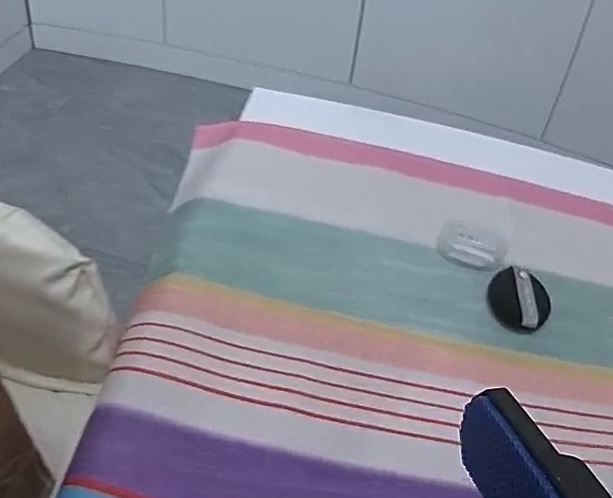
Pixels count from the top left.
how much deeper in the frame is the spot at pixel <416, 186> than the spot at pixel <164, 496>
Answer:
By about 20.8 centimetres.
what is distance between the spot at pixel <341, 179> and the spot at pixel <586, 342>
Answer:
Estimated: 24.4 centimetres.
Is the spot at pixel <22, 168> more in the foreground than the spot at pixel <341, 179>? Write 1 for yes and 0 for no.
Answer:
0
How far off is the spot at pixel <586, 342> from whoever took this picture?
Answer:
Close to 41.0 centimetres.
please estimate depth for the spot at pixel <99, 258>
Answer:
Depth: 97.7 centimetres.
If I'm looking through this camera, how far away is the spot at pixel <84, 449>?
Answer:
It's about 31.0 centimetres away.
